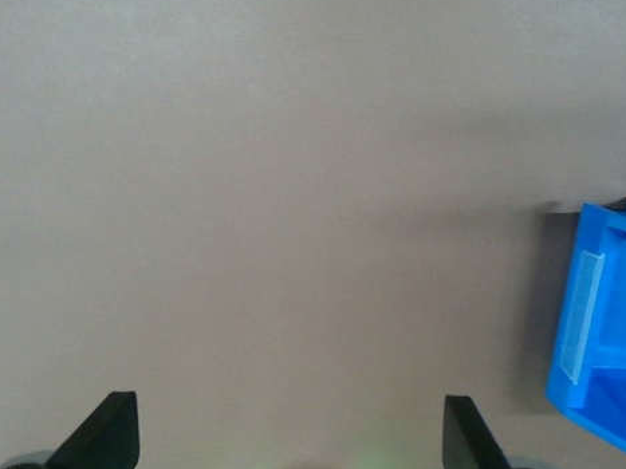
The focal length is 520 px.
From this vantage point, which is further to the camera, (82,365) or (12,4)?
(82,365)

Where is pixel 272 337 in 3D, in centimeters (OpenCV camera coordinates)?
(-5.0, 12.8, 65.3)

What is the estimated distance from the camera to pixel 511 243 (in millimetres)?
603

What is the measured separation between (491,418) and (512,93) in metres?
0.413

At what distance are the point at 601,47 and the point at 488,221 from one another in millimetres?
220

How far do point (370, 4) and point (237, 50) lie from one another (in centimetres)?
14.9

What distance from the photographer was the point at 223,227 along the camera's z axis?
0.614 meters

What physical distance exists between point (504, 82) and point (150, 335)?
51.6 centimetres

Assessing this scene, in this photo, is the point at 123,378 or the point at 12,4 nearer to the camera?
the point at 12,4

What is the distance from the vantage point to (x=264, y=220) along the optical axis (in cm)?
61.0

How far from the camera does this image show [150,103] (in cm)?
57.6

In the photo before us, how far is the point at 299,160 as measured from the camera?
58.9 cm

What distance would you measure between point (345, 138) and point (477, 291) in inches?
9.58

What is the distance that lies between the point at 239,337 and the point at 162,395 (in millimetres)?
136

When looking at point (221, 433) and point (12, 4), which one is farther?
point (221, 433)

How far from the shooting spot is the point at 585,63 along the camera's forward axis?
0.549 m

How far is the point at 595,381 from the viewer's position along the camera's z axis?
2.093ft

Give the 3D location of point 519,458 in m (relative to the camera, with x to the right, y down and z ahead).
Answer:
(0.279, 0.303, 0.692)

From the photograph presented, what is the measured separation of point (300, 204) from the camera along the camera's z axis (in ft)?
1.979

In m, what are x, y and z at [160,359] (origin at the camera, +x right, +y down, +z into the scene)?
(-0.195, 0.160, 0.669)

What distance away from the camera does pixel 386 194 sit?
23.45 inches
